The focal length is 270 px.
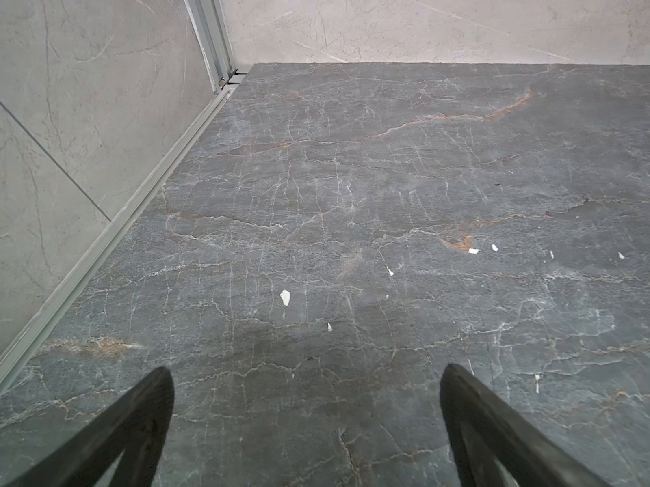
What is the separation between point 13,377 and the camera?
16.0cm

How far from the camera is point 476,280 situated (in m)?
0.18

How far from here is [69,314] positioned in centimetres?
18.2

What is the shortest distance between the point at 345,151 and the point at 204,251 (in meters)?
0.15

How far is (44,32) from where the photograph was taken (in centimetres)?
20.9

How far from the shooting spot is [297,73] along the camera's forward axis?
0.37m

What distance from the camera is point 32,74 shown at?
0.676ft

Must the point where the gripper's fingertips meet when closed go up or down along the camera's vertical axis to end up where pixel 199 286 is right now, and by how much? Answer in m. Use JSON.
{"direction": "up", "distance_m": 0.020}

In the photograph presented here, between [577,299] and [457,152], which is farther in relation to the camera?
[457,152]

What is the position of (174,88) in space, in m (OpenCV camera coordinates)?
(-0.198, -0.189, 0.339)

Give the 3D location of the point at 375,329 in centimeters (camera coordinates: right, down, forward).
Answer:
(2.9, 4.8, 16.7)

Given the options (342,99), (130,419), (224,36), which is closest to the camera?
(130,419)

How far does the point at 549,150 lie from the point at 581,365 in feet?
0.57

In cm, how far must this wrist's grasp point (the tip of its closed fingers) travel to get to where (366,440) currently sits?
6.4

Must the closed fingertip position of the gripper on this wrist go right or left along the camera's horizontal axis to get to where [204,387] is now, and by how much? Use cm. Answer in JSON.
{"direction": "left", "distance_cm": 6.2}

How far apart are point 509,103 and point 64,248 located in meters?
0.47

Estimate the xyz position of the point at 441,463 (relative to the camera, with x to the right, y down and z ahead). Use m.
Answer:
(0.053, 0.094, 0.131)

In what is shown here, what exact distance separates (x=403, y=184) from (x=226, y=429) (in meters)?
0.20

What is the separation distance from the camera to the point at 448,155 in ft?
0.83

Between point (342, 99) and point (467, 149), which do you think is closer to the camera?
point (467, 149)

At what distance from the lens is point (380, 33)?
350 mm

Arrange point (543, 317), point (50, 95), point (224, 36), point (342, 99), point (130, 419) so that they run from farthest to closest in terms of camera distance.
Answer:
1. point (224, 36)
2. point (342, 99)
3. point (50, 95)
4. point (543, 317)
5. point (130, 419)

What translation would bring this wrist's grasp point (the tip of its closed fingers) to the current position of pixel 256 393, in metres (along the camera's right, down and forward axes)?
(-0.031, 0.029, 0.055)

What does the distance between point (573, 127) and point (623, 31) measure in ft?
0.50

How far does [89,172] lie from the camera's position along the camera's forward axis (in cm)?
25.9

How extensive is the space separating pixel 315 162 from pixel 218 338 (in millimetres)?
165

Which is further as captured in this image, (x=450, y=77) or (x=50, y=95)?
(x=450, y=77)
